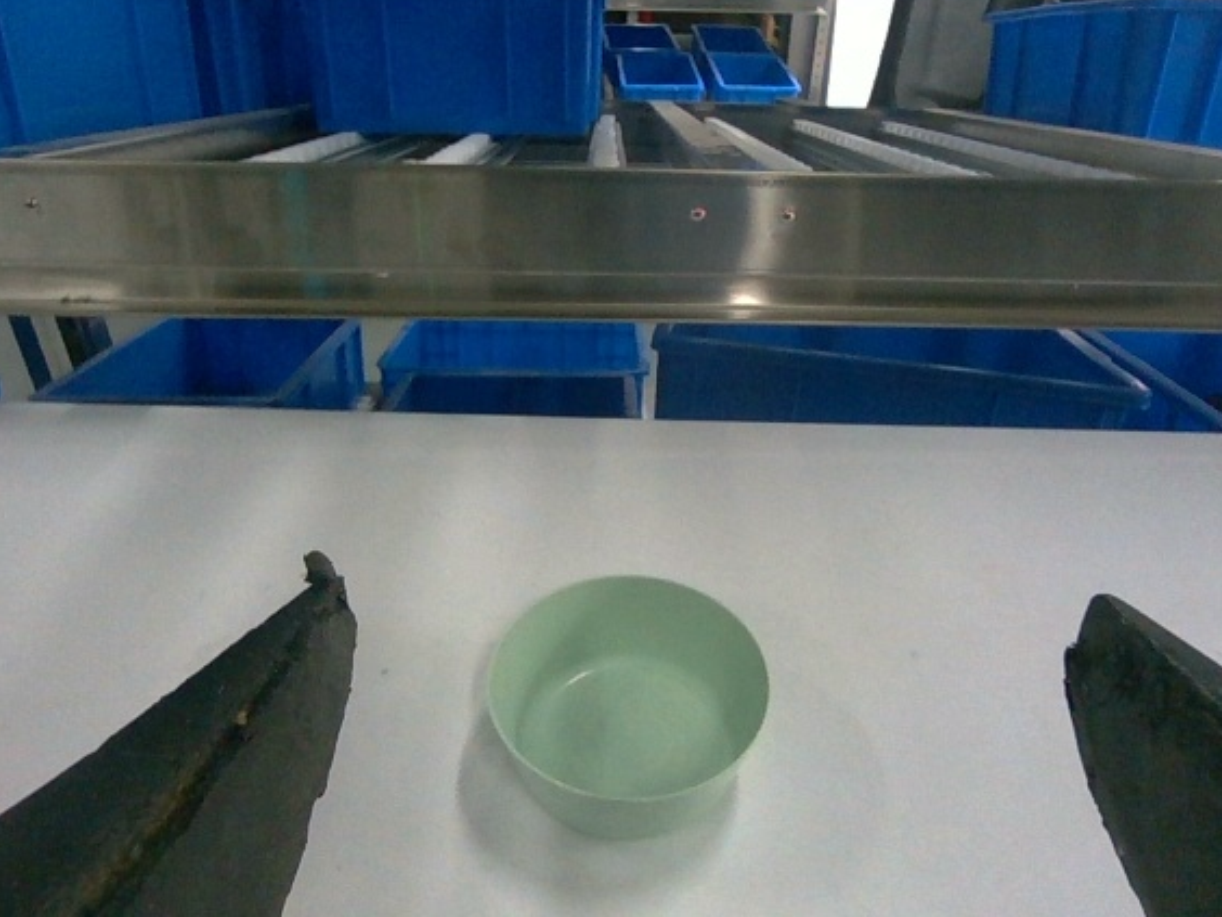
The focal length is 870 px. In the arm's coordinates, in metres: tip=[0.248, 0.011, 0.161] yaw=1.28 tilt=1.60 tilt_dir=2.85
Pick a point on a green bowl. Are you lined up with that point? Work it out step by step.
Green bowl: pixel (627, 683)
Spot straight below the gripper: below the picture
Offset right in the picture ≈ -0.015 m
Offset up in the picture ≈ 0.226 m
Picture right, in the arm's axes = (cos(yaw), sin(yaw)) = (cos(1.28), sin(1.28)) = (0.287, 0.958)
Picture up, in the arm's axes = (-sin(yaw), cos(yaw)) = (-0.958, 0.287)
Move = offset right × picture right + offset up × picture up = -0.015 × (0.287, 0.958) + 0.226 × (-0.958, 0.287) = (-0.221, 0.050) m
Target = tip + move = (0.248, 0.011) + (-0.221, 0.050) = (0.027, 0.061) m
Length of the move = √((-0.221)² + 0.050²) = 0.227 m
Lined up (within 0.02 m)? 0.227 ≥ 0.02, so no
